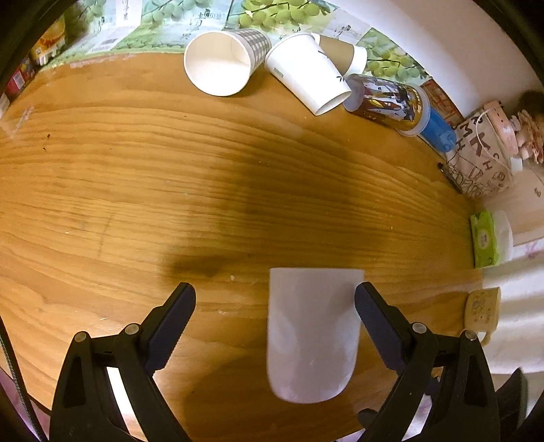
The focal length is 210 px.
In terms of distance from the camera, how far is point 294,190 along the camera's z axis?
0.179 meters

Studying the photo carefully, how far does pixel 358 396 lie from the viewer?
6.10 inches

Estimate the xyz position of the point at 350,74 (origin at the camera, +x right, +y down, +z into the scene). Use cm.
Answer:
(10.2, -19.9, 20.4)

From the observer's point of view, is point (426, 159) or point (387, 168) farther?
point (426, 159)

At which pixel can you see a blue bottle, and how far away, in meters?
[439,131], 0.276 meters

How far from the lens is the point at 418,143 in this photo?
0.299 meters

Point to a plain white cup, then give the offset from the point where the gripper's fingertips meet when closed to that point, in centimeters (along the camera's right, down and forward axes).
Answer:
(311, 333), offset (2.4, 2.8, -1.9)

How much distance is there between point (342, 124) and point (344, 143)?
0.103 feet

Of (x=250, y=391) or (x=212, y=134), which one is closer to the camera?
(x=250, y=391)

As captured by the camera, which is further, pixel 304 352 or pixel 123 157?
pixel 123 157

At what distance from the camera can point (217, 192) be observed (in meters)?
0.156

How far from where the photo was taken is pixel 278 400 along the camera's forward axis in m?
0.132

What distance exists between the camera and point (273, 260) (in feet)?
0.522

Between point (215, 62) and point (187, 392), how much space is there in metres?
0.283

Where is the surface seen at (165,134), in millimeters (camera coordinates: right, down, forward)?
(-92, -80, 151)

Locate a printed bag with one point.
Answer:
(476, 167)

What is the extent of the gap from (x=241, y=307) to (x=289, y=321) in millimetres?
43

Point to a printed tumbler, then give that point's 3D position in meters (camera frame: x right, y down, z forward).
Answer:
(388, 100), at (0.144, -0.158, 0.195)

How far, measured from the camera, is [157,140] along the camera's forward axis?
14.7 centimetres

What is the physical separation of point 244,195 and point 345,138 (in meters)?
0.145

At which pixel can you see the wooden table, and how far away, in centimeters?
[136,170], 13.7 centimeters

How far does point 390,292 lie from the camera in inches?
7.61
